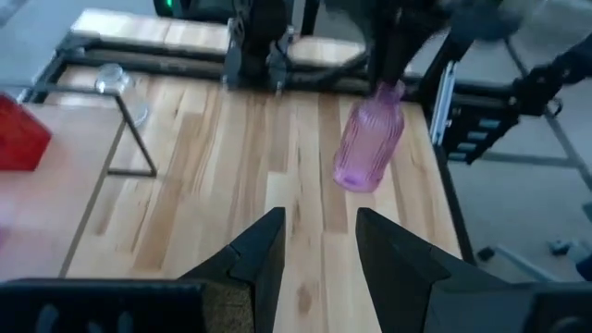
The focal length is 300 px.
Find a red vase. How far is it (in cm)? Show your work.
Location: (25, 137)
Edge pixels: (25, 109), (25, 170)
Apparent span = 170 - 109 = 61 px
Actual span ≈ 6.1 cm
Distance from the camera = focal length * actual span / apparent span = 300 * 6.1 / 61 = 30.0 cm
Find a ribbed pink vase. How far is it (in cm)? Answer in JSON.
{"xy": [375, 126], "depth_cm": 31.6}
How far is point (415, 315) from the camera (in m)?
0.066
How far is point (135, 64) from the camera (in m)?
0.588
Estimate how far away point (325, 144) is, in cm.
56.0
